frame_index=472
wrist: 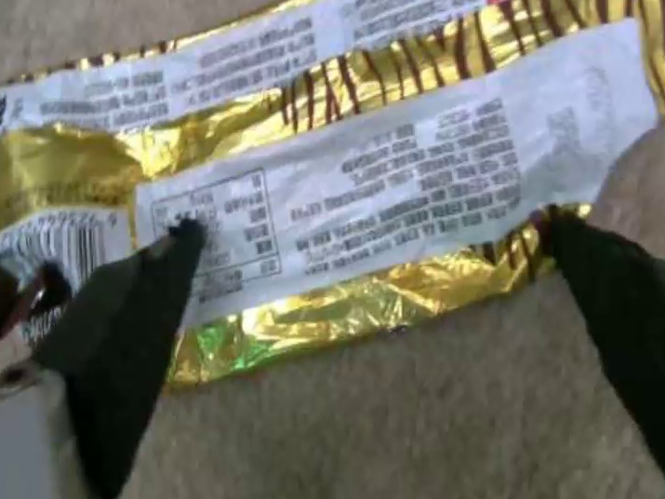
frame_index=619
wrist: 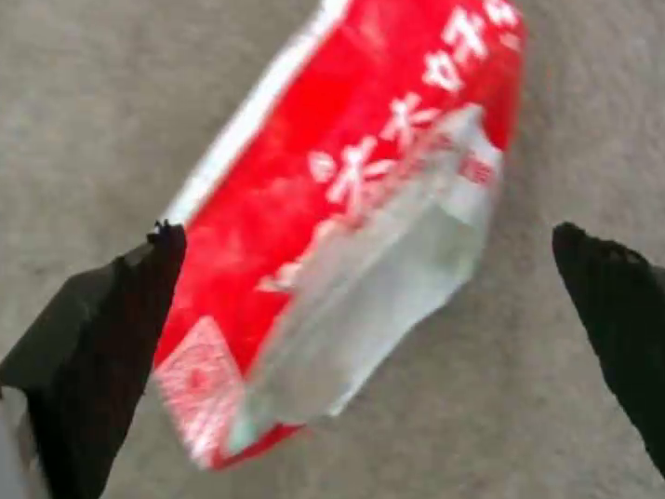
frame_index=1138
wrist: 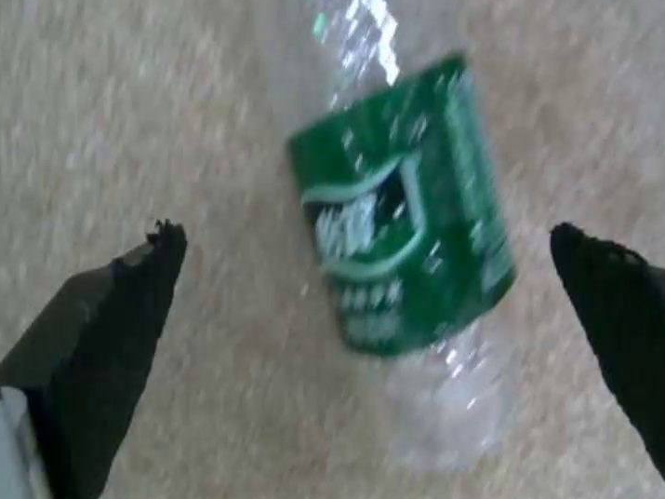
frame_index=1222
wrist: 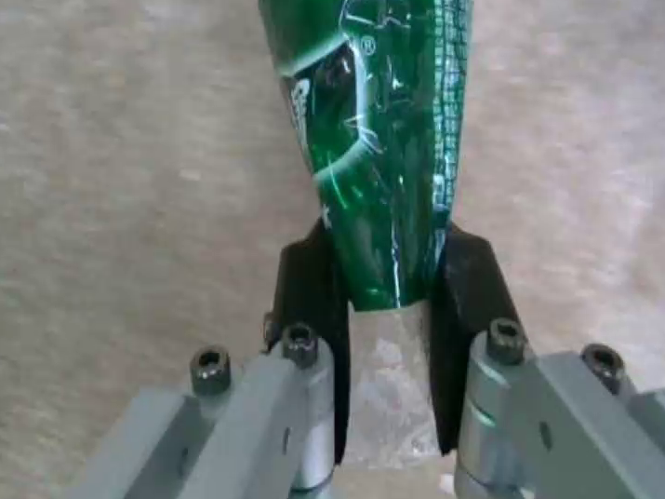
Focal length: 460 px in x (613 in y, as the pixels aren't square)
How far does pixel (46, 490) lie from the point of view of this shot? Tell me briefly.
Its depth is about 14.5 cm.
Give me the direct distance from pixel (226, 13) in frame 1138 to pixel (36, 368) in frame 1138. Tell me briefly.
I get 9.9 cm.
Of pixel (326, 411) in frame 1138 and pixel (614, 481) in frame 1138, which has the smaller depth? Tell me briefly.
It's pixel (326, 411) in frame 1138.
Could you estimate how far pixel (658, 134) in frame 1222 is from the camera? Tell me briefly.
28.9 cm from the camera.
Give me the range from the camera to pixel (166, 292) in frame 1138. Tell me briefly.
11.1 cm from the camera.
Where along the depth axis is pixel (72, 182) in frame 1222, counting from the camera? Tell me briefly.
14.1 cm.
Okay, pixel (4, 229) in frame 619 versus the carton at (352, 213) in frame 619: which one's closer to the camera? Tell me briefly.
That's the carton at (352, 213) in frame 619.
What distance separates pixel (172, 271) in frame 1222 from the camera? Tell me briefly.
Looks like 15.7 cm.
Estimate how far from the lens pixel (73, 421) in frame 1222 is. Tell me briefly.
Approximately 14.7 cm.
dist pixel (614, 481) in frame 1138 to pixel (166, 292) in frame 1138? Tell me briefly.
Approximately 24.2 cm.
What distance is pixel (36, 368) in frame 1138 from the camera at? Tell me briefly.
That's 7.3 cm.
